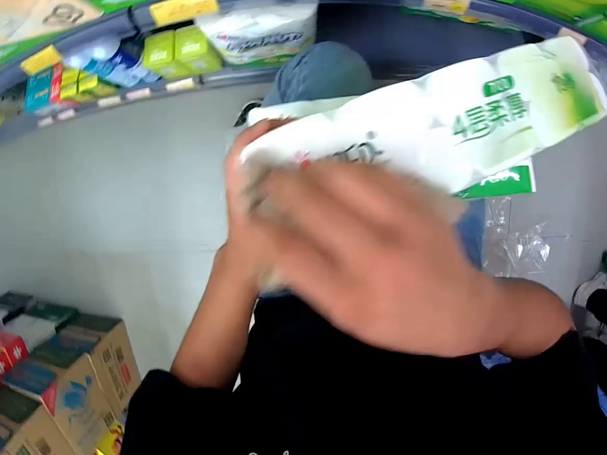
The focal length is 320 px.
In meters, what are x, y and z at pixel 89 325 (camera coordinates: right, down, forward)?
(-0.770, 0.348, 0.920)

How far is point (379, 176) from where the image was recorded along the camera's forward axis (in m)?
0.16

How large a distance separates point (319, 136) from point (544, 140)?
18.7cm

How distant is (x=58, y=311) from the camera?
91.3 centimetres

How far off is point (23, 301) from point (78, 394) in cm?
57.9

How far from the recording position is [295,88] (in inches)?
17.47

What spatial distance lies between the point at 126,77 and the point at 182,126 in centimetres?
27.6

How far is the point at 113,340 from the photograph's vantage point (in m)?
0.88

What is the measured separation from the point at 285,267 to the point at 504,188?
1.050ft

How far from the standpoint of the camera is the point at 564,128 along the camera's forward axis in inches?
7.76

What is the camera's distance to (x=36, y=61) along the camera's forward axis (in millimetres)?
363

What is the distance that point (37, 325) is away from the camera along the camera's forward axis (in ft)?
2.61

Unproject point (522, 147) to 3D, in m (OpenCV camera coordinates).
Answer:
(0.171, -0.063, 0.200)

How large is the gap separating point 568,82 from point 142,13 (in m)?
0.54

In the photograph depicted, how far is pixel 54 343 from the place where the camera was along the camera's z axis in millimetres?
745

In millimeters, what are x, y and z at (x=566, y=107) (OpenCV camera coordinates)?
(232, -108, 195)

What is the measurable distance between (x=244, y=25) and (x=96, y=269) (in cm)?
91.7

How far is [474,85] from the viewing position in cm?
20.0
